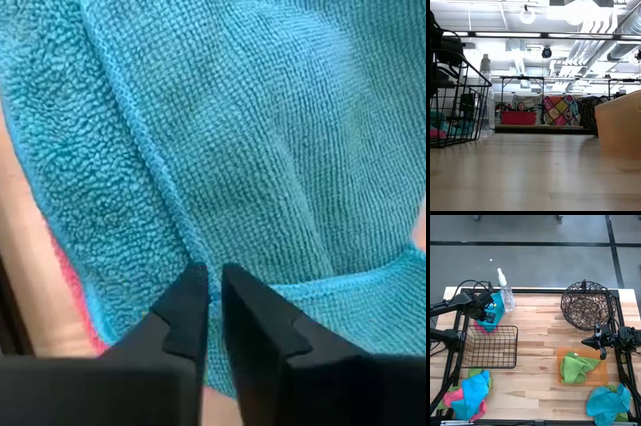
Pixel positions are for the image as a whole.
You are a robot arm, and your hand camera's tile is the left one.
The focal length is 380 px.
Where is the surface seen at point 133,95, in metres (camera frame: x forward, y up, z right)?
(0.110, 0.034, -0.023)

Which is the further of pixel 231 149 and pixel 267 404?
pixel 231 149

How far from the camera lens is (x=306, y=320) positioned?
73 millimetres

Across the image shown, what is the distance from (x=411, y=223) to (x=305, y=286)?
0.050 metres

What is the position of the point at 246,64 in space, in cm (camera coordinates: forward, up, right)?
(11.8, 4.5, 1.0)

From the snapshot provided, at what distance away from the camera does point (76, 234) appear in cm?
11.4

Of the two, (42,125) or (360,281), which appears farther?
(360,281)

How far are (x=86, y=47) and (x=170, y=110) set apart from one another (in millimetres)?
30

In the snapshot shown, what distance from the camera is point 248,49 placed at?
0.119 m

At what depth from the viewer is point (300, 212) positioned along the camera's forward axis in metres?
0.128

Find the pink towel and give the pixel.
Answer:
[76, 295]

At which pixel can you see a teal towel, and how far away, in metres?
[276,141], 0.123 metres

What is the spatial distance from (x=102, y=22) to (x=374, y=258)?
121mm

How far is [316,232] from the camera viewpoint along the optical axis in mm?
134

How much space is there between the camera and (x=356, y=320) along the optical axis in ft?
0.457

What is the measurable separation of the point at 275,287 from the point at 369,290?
0.039m

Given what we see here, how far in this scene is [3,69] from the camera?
0.108 meters

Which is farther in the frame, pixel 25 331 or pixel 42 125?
pixel 25 331

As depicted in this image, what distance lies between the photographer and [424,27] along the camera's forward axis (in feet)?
0.451
